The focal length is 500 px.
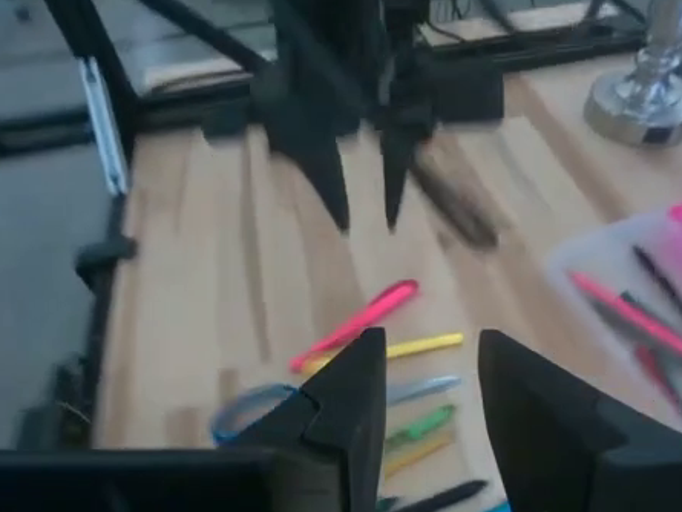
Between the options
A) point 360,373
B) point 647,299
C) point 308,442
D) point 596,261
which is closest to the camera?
point 308,442

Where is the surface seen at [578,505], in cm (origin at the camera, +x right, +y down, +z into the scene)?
(3.0, 3.2, 6.0)

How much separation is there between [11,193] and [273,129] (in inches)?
19.31

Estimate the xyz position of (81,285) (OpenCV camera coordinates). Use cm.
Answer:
(-25.6, 3.0, 51.9)

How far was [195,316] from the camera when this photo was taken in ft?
1.559

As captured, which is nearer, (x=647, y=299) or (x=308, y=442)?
(x=308, y=442)

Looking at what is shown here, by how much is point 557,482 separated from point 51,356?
46.0 cm

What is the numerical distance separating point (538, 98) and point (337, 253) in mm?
368

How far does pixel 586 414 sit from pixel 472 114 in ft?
0.774

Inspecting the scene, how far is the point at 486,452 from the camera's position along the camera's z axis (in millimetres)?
360

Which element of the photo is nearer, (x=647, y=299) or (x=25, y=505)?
(x=25, y=505)

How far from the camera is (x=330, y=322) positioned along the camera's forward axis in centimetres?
45.2

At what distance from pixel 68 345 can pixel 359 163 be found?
0.353 metres

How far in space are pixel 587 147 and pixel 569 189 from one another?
0.274 ft

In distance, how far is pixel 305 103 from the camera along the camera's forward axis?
250 millimetres

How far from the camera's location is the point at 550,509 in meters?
0.068

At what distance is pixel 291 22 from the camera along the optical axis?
26.2 centimetres

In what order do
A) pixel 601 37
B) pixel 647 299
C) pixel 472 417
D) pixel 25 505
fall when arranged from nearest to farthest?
pixel 25 505
pixel 472 417
pixel 647 299
pixel 601 37

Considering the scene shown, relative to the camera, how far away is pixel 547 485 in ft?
0.228

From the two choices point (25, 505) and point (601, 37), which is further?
point (601, 37)

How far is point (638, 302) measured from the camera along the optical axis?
1.374 ft

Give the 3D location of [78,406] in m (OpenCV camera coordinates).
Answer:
(-0.205, 0.119, 0.408)

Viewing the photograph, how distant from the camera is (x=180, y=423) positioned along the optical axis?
40.6cm
